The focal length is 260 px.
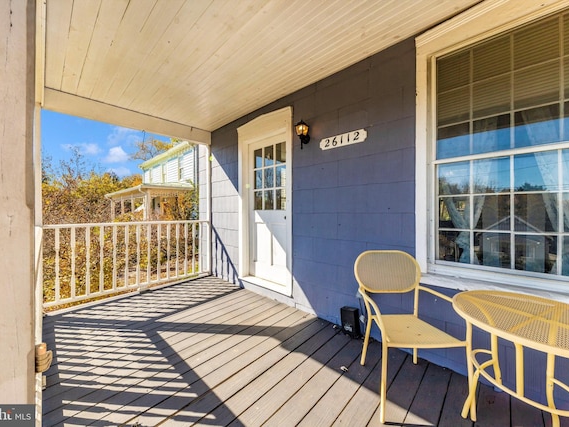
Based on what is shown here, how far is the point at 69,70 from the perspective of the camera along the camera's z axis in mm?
2471

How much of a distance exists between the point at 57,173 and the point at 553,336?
9373mm

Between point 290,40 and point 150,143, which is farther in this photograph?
point 150,143

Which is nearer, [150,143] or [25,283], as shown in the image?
[25,283]

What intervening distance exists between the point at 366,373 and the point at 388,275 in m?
0.70

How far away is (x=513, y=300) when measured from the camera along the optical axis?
1.39m

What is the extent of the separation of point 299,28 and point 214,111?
75.6 inches

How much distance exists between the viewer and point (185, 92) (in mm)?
2965

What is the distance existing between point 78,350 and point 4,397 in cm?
166

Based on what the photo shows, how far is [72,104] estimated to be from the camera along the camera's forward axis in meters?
2.97

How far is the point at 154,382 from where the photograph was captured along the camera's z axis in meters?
1.76

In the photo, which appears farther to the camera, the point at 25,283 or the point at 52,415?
the point at 52,415

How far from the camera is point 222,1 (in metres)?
1.69

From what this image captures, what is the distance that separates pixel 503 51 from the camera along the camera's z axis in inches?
68.3

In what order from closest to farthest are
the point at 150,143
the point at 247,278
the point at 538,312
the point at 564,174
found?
the point at 538,312
the point at 564,174
the point at 247,278
the point at 150,143

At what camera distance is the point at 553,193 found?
1544mm

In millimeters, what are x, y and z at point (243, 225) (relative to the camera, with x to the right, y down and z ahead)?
(-603, 175, 3820)

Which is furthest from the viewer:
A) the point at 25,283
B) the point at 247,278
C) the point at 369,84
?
the point at 247,278

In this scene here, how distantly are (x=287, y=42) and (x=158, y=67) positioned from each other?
125 centimetres

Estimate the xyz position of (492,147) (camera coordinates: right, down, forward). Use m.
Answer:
(1.41, -0.45, 1.76)

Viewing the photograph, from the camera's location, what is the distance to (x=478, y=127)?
183 cm

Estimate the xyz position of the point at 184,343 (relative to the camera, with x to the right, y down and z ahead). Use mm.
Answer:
(-863, 1120, 2251)

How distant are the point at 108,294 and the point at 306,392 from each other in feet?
9.95
